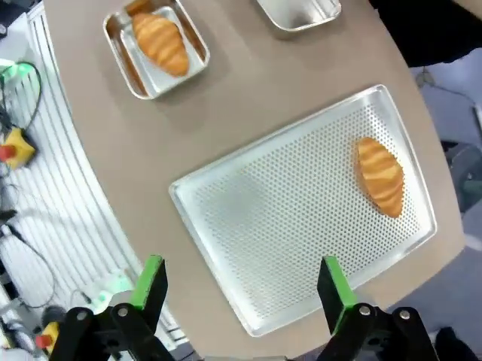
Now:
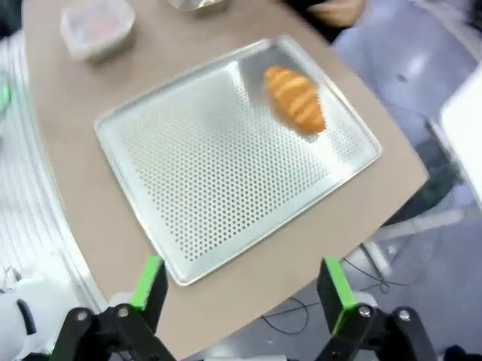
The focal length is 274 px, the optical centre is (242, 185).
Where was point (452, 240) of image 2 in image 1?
[469, 230]
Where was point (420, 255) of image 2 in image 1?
hidden
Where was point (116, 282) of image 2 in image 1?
[199, 328]
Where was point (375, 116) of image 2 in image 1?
[442, 190]
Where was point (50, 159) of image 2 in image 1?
[120, 218]
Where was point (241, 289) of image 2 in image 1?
[299, 335]
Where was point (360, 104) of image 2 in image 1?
[434, 176]
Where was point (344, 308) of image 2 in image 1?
on the gripper
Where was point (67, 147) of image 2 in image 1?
[138, 207]
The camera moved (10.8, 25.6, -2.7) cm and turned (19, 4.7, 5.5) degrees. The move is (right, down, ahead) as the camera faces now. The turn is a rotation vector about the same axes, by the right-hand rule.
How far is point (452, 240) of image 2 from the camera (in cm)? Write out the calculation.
In image 1: (469, 230)
Lens distortion: too large to triangulate
Estimated depth ≈ 137.1 cm
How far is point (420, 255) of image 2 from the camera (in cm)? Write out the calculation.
In image 1: hidden, so can't triangulate
Estimated depth ≈ 132.7 cm
